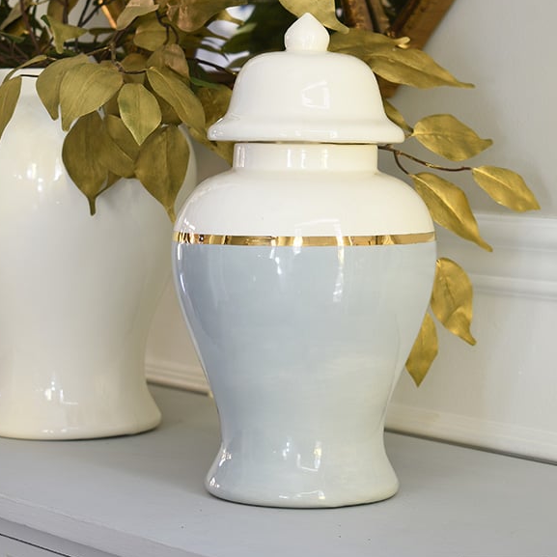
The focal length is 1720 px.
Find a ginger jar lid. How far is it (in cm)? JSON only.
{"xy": [306, 96], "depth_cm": 125.8}
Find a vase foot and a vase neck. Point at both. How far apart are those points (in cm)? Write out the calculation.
Vase foot: pixel (304, 480), depth ≈ 126.2 cm
Vase neck: pixel (306, 156), depth ≈ 127.3 cm
Offset in the image plane ≈ 23.7 cm
Depth offset = 127.3 − 126.2 = 1.1 cm
Distance = √(offset in the image plane² + depth offset²) = √(23.7² + 1.1²) = 23.7 cm
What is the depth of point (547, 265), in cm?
143.7
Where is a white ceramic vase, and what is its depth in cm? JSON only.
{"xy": [305, 279], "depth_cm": 123.4}
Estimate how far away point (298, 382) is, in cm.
125.3
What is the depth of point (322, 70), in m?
1.263
